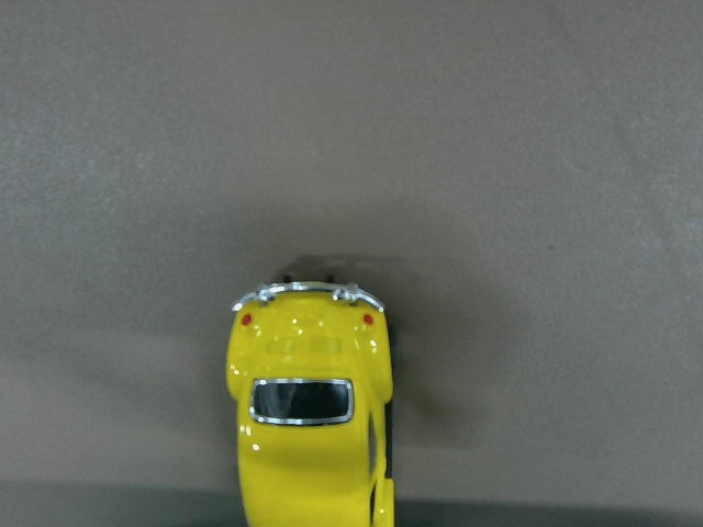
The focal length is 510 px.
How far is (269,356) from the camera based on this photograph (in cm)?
12.4

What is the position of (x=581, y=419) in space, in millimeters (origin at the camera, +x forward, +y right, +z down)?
(164, 75, 52)

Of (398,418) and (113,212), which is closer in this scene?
(113,212)

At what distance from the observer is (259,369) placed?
0.12 metres

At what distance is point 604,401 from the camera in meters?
0.16

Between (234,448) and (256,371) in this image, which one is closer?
(256,371)

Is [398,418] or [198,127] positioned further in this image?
[398,418]

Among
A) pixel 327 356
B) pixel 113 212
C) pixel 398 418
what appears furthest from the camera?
pixel 398 418

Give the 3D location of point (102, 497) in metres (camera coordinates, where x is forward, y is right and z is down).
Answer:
(0.199, -0.098, 0.093)

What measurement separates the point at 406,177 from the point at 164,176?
0.07 m

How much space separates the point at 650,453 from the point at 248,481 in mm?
133

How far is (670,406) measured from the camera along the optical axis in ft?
0.52

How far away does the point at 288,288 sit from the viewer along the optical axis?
136mm

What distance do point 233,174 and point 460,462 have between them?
124 millimetres

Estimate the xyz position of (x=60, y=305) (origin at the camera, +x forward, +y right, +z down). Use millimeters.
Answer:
(162, -93, 14)

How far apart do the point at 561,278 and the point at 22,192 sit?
157mm

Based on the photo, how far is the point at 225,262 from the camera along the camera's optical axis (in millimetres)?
150

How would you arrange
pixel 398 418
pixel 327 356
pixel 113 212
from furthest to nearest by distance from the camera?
1. pixel 398 418
2. pixel 113 212
3. pixel 327 356

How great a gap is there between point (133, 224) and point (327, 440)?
0.08 m

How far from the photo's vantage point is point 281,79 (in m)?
0.13

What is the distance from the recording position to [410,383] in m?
0.16

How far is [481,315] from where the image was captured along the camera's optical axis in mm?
151

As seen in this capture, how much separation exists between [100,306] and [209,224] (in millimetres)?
49
